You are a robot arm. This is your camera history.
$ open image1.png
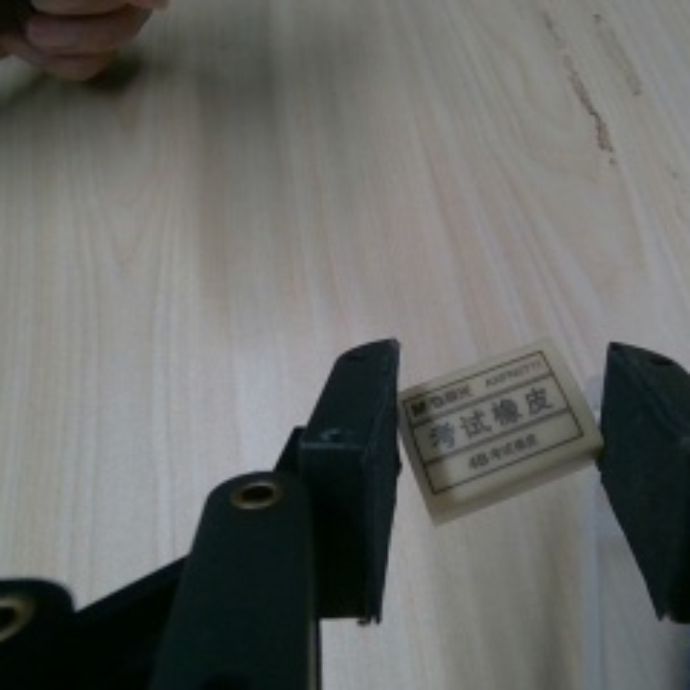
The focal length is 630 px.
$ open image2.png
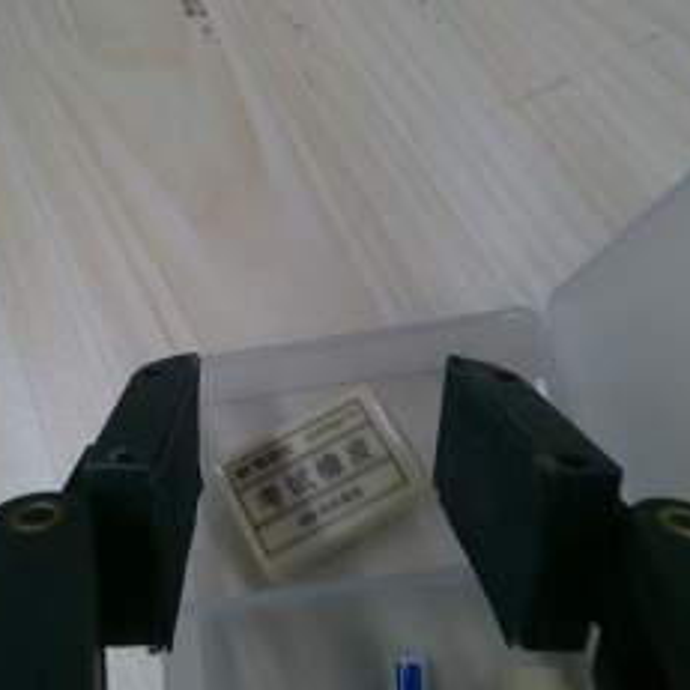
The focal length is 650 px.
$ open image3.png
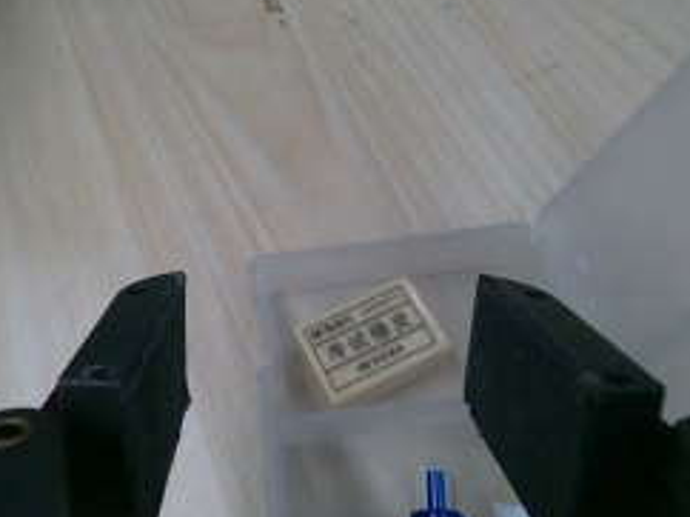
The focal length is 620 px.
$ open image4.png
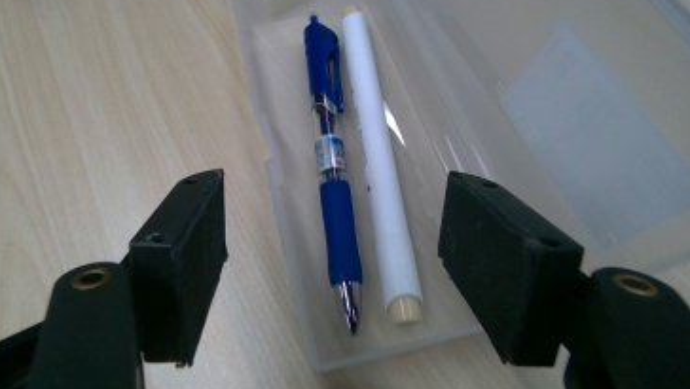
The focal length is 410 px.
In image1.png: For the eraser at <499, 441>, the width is 0.7 inches.
